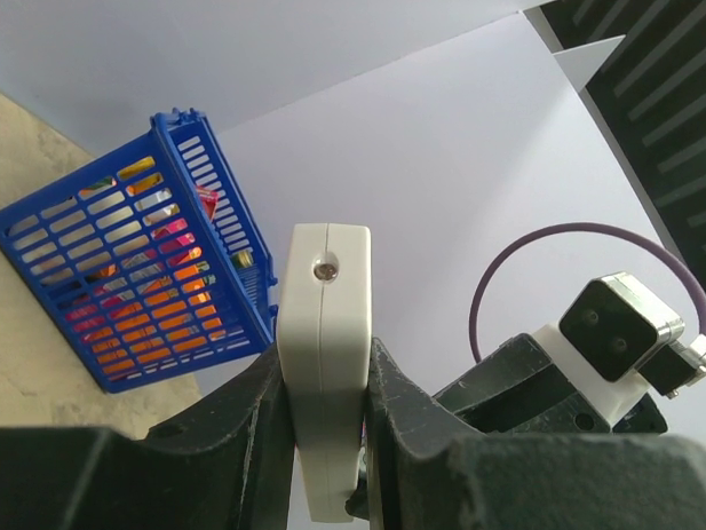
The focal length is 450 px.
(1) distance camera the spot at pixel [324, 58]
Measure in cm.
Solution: The distance between the lens and the spot at pixel [324, 58] is 84.5 centimeters.
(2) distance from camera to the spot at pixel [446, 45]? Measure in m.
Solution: The spot at pixel [446, 45] lies at roughly 0.947 meters from the camera.
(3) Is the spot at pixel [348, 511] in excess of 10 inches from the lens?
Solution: No.
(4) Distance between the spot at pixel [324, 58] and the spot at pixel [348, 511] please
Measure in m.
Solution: The straight-line distance between the spot at pixel [324, 58] and the spot at pixel [348, 511] is 0.839 meters.
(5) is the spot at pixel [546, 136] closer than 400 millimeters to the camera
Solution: No.
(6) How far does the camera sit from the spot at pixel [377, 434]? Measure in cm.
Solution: From the viewpoint of this photo, the spot at pixel [377, 434] is 7.5 centimeters away.
